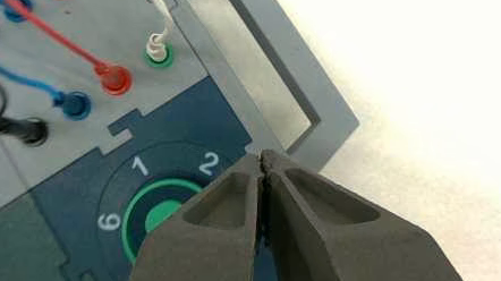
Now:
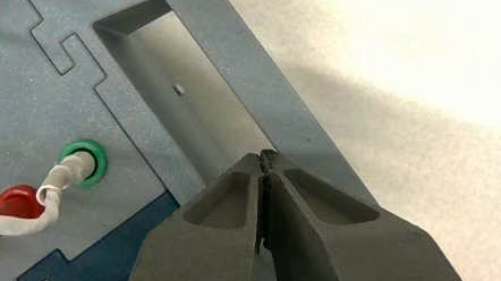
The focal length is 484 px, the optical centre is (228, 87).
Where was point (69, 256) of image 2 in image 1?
[143, 113]
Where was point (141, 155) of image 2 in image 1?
[194, 52]
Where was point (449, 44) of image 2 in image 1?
[393, 34]
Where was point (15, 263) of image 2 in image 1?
[108, 116]
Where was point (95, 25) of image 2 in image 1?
out of view
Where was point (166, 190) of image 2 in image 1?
[208, 75]
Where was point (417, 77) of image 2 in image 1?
[371, 55]
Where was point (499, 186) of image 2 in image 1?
[428, 135]
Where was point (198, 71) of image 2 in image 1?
[221, 39]
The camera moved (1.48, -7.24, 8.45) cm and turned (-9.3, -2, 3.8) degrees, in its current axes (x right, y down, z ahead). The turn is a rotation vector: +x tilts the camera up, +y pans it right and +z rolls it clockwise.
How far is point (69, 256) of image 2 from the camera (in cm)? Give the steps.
In image 1: (143, 113)
Lens distortion: small
With the camera's turn undone = (143, 113) rotated by (9.3, 2, -3.8) degrees = (159, 39)
Disparity in y = 39 − 256 = -217 px
Pixels from centre = 39 − 87 = -48 px
Depth = (focal length × move down − pixels from centre × move ahead) / disparity = (484 × (-7.24) − (-48) × 8.45) / (-217) = (-3504.16 − (-405.6)) / (-217) = -3098.56 / (-217) = 14.3 cm
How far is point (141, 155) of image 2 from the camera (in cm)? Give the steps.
In image 1: (194, 52)
Lens distortion: small
With the camera's turn undone = (194, 52) rotated by (9.3, 2, -3.8) degrees = (205, -27)
Disparity in y = -27 − 155 = -182 px
Pixels from centre = -27 − 87 = -114 px
Depth = (focal length × move down − pixels from centre × move ahead) / disparity = (484 × (-7.24) − (-114) × 8.45) / (-182) = (-3504.16 − (-963.3)) / (-182) = -2540.86 / (-182) = 14.0 cm
